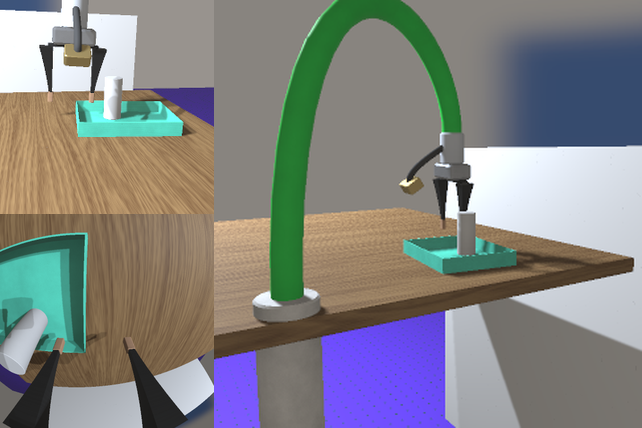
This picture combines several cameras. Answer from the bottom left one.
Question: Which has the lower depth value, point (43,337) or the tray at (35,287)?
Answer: the tray at (35,287)

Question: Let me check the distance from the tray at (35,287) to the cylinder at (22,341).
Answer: 2.9 inches

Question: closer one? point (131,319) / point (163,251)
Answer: point (163,251)

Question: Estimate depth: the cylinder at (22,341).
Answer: 3.1 inches

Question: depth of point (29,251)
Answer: 3.3 inches

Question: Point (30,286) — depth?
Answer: 4.3 inches

